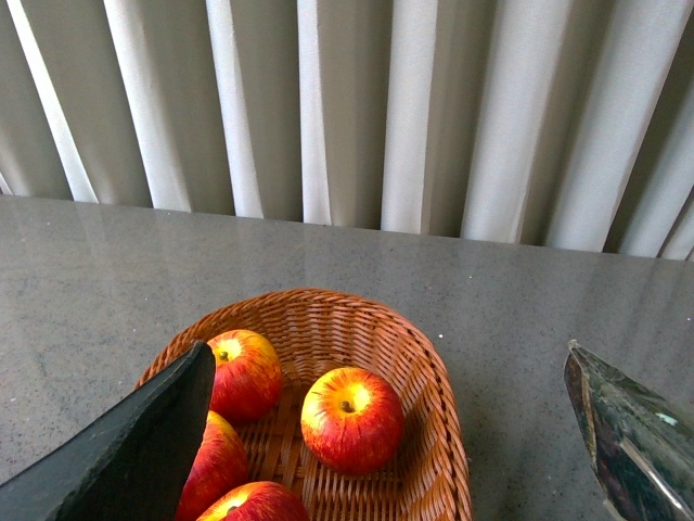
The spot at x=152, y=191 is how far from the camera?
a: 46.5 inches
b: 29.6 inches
b
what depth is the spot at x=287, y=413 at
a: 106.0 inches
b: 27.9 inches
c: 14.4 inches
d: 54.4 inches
c
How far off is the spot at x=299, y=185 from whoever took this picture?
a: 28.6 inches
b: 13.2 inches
a
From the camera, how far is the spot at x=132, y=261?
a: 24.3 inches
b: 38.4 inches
a
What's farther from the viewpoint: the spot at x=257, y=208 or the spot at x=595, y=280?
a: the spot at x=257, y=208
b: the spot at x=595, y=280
a
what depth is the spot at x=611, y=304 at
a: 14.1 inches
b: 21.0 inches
b
